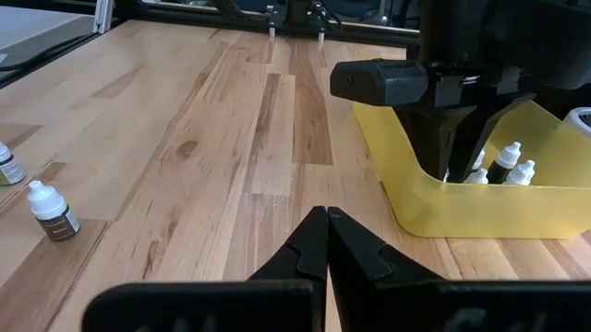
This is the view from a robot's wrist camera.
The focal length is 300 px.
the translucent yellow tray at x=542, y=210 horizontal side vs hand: right
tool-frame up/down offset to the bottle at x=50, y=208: down by 1.5 inches
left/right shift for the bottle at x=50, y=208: left by 6.9 inches
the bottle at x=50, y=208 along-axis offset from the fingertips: 3.0 inches
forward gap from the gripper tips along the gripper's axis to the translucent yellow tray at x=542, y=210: 4.4 inches
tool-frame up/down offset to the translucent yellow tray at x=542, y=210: down by 2.3 inches
